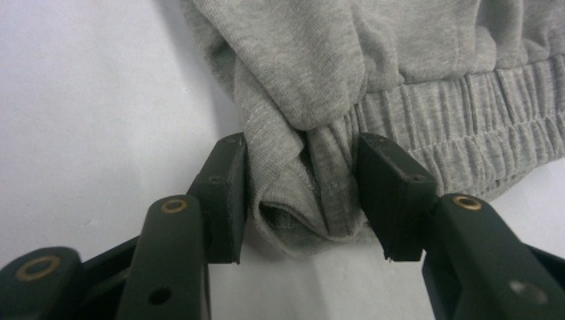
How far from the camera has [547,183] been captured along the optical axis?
0.168m

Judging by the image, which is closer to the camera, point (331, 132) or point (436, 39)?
point (331, 132)

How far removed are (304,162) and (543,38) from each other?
12.5cm

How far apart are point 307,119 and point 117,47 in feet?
0.248

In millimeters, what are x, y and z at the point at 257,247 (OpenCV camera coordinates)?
(-9, 31, 103)

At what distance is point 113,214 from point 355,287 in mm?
90

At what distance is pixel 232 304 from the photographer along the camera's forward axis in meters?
0.094

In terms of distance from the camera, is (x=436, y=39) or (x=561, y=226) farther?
(x=561, y=226)

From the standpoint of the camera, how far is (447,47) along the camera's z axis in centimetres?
10.9

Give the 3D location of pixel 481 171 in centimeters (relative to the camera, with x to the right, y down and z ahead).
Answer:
(7.0, 0.4, 10.1)

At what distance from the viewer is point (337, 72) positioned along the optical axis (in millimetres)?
81

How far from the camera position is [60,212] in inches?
3.35

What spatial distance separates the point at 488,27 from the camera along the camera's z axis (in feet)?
0.416

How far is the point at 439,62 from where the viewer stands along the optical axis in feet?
0.347

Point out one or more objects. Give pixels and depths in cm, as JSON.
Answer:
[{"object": "cloth", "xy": [303, 180], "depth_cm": 8.7}]

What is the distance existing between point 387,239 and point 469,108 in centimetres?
7.1

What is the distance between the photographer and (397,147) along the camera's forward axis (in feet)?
0.262
